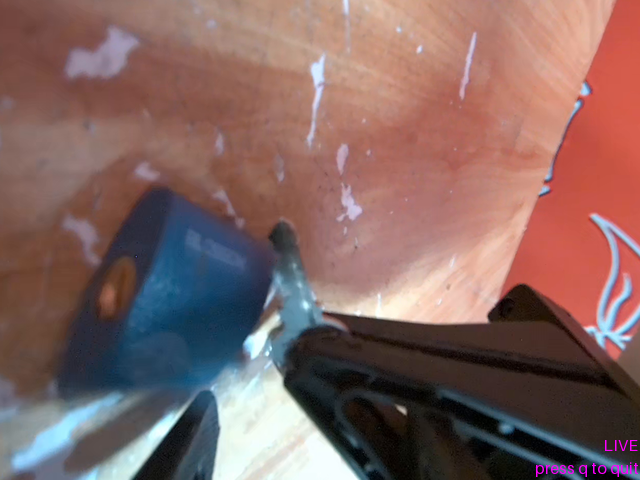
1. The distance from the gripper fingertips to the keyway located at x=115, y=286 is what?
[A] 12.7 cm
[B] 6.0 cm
B
